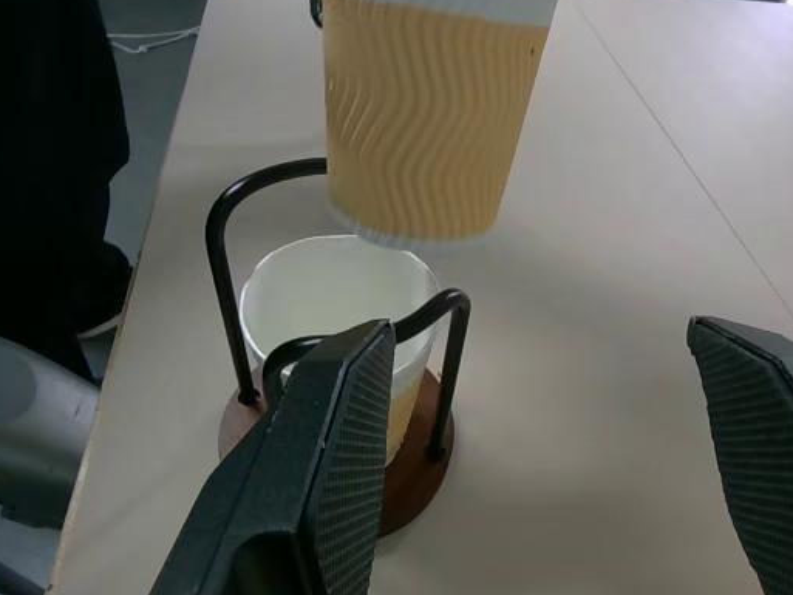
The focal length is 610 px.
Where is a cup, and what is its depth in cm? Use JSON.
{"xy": [439, 0], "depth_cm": 15.3}
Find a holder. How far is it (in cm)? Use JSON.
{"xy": [452, 302], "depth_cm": 19.7}
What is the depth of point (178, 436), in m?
0.28
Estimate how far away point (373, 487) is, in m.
0.08
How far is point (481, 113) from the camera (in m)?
0.17
